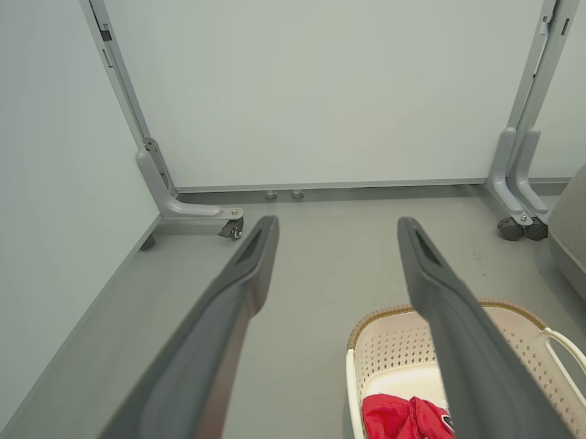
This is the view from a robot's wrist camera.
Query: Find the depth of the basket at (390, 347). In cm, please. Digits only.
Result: 51
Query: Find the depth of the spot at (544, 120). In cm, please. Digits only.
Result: 74
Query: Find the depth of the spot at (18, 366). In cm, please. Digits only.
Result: 47
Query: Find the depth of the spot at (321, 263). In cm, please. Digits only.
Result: 77
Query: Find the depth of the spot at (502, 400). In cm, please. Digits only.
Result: 5
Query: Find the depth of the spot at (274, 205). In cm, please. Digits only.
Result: 100
